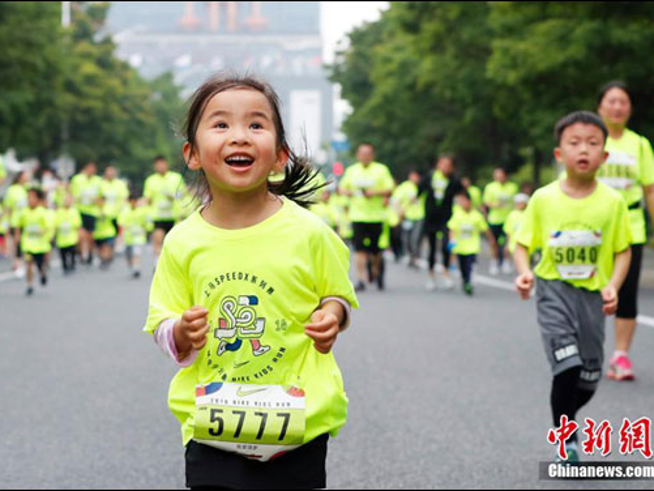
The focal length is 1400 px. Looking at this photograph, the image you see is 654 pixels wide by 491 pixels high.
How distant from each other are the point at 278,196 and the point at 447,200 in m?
17.8

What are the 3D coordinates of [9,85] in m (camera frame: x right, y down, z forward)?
(-8.31, -4.19, 36.57)

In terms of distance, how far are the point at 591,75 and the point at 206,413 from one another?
72.4ft

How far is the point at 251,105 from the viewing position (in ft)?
6.61

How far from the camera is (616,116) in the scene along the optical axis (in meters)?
4.14

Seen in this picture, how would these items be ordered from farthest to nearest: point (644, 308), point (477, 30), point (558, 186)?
point (477, 30)
point (644, 308)
point (558, 186)

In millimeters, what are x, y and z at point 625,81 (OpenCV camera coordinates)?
(4902, -2687, 23077)

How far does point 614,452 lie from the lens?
3.69 m

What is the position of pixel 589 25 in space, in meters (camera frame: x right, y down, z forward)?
(4.15, -3.48, 22.25)

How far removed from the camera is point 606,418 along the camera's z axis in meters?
8.24

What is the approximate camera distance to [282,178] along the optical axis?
7.56 ft

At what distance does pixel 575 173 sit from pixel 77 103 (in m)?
51.7

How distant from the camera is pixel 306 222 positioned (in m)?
2.15

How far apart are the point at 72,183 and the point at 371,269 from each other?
973 centimetres

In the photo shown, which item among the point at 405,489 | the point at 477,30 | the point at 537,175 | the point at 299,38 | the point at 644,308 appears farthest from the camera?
the point at 537,175

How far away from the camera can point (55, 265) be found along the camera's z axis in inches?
1188

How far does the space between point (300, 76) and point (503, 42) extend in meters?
12.5

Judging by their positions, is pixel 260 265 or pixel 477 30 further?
pixel 477 30

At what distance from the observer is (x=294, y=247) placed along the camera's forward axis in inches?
82.9

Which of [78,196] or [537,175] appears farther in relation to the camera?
[537,175]

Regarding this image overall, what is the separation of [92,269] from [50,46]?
11.1m

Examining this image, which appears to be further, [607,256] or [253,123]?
[607,256]

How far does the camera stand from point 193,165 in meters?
2.02
